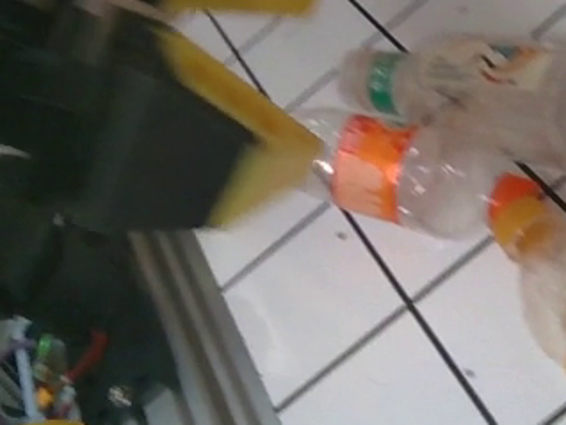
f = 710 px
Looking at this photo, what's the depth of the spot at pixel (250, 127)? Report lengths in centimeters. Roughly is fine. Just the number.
19
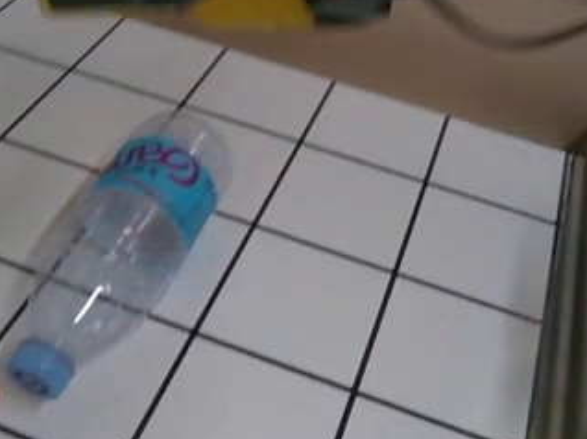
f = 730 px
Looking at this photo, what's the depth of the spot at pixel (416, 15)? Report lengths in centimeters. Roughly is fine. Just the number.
65
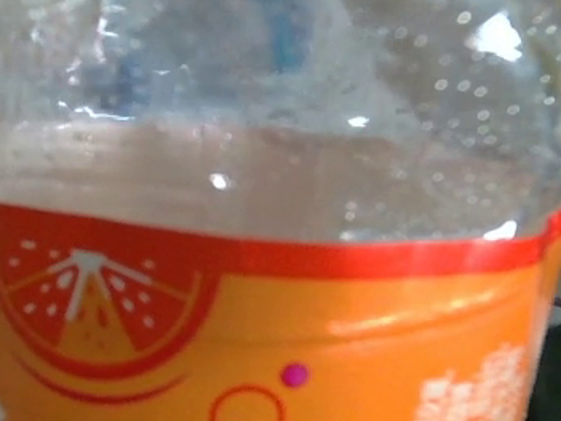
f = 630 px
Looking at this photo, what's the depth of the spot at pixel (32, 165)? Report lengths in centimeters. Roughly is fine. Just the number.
5
